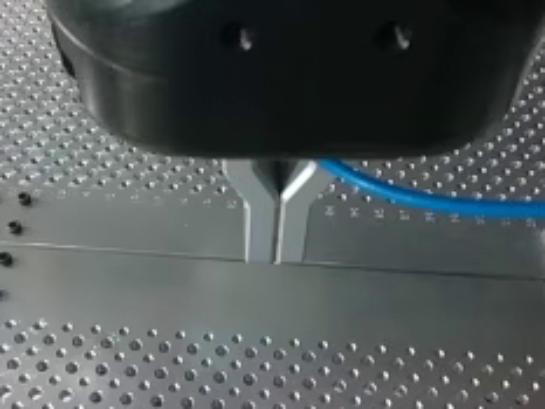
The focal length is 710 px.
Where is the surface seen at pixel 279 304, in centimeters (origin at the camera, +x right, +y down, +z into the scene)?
(0.5, 7.3, 51.6)

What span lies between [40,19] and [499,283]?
0.509 meters

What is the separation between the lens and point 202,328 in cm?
49.8

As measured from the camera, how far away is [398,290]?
0.533 m

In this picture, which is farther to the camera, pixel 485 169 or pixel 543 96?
pixel 543 96

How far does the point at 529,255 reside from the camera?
565 mm

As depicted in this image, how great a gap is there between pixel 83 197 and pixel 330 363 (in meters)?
0.239

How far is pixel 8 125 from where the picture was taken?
618 millimetres

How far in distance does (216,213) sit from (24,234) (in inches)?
5.93

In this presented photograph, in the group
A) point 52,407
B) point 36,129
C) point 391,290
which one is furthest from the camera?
point 36,129

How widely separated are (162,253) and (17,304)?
0.367ft

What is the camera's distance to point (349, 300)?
524mm

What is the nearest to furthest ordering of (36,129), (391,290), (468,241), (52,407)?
(52,407) → (391,290) → (468,241) → (36,129)

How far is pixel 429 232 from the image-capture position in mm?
573

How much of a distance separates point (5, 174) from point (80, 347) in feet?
0.596

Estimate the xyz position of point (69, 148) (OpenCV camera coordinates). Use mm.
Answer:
(-176, -49, 604)

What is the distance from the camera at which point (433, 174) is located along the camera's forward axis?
2.016 ft

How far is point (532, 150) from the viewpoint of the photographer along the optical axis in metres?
0.642

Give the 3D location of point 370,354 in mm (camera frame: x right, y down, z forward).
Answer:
(68, 103, 496)

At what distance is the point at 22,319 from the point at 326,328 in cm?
21.5

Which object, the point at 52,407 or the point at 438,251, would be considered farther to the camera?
the point at 438,251

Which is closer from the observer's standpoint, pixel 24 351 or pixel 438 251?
pixel 24 351

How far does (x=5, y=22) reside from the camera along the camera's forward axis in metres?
0.715
